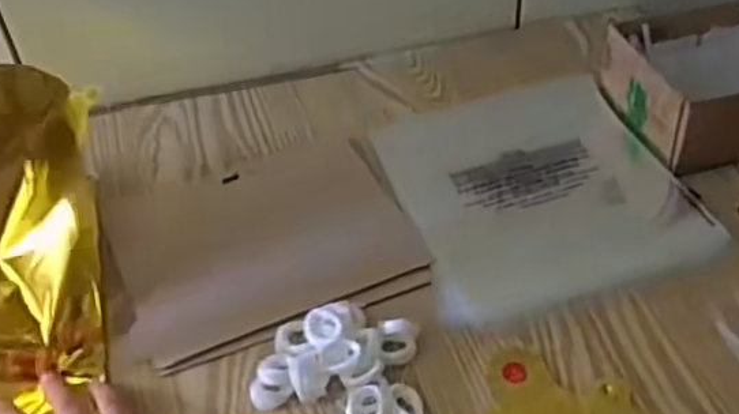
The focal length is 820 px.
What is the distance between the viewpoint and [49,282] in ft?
1.71

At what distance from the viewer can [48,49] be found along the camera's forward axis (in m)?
0.71

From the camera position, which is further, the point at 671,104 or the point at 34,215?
the point at 671,104

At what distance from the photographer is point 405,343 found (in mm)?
534

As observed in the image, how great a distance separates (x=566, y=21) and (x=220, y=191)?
1.392 ft

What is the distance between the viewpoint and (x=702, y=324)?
0.54 m

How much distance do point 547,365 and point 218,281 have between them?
0.993 feet

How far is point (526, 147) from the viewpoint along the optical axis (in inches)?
26.68

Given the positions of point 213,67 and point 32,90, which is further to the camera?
point 213,67

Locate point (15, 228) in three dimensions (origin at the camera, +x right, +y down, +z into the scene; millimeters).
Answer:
(-226, 14, 532)

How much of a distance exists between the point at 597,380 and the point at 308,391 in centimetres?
18.0

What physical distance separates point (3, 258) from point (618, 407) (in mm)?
396

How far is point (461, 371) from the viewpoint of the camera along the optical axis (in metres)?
0.52

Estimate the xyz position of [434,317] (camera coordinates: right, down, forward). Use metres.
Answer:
(0.044, 0.075, 0.554)

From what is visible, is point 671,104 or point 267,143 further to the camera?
point 267,143

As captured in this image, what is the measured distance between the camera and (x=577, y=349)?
1.744 feet

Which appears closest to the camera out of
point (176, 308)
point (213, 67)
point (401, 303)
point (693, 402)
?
point (693, 402)

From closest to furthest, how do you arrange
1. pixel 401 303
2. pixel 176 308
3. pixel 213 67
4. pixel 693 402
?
pixel 693 402 < pixel 401 303 < pixel 176 308 < pixel 213 67

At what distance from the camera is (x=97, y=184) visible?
0.68 meters

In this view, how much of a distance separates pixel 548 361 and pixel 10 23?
1.651 feet

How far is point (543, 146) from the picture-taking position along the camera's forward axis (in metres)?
0.68

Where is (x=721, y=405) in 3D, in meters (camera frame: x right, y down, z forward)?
(0.213, 0.120, 0.493)

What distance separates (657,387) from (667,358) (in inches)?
0.98
